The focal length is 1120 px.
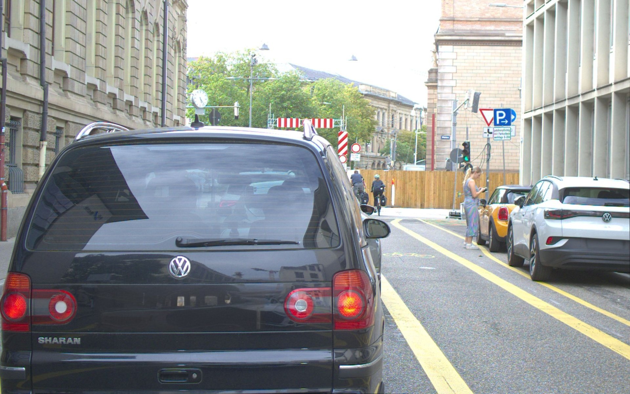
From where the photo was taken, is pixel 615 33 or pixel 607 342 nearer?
pixel 607 342

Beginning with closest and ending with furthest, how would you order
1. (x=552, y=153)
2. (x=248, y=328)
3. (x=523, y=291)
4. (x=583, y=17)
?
(x=248, y=328) < (x=523, y=291) < (x=583, y=17) < (x=552, y=153)

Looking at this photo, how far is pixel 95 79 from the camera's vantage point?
3117 centimetres

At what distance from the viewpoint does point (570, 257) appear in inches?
650

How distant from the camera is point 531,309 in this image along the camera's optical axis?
13430 mm

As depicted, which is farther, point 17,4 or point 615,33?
point 615,33

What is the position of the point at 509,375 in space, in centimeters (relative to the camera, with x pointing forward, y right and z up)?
(880, 154, -142)

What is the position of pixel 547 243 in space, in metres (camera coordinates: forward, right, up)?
(16.69, 3.49, -0.75)

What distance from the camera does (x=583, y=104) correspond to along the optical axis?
36670mm

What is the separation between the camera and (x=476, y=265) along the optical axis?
19737 millimetres

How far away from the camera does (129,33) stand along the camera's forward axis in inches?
1438

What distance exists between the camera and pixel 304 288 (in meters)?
4.77

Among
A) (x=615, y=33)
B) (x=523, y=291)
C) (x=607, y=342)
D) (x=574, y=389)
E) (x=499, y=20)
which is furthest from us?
(x=499, y=20)

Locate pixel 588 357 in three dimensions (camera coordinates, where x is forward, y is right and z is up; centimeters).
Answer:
(987, 242, -143)

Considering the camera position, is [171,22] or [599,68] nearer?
[599,68]

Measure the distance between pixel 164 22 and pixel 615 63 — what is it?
752 inches

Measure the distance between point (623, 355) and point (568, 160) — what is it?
29520 mm

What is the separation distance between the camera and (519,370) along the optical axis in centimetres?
901

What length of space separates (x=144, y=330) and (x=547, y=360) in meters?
5.68

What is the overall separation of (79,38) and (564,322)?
19807mm

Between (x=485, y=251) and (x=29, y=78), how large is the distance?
10.5m

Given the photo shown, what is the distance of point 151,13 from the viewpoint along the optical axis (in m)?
40.7

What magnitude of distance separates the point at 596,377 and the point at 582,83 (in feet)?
95.7
